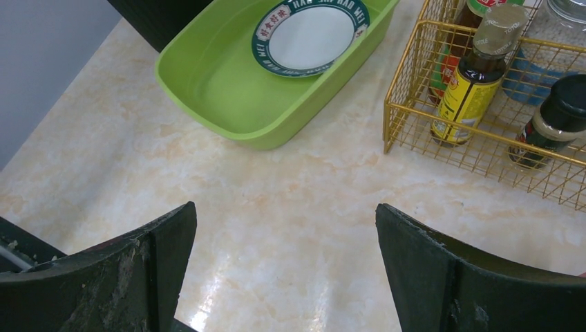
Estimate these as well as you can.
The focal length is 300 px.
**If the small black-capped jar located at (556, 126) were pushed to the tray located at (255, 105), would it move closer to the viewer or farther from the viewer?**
farther

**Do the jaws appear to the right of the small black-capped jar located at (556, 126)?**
no

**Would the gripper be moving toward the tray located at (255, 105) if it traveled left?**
yes

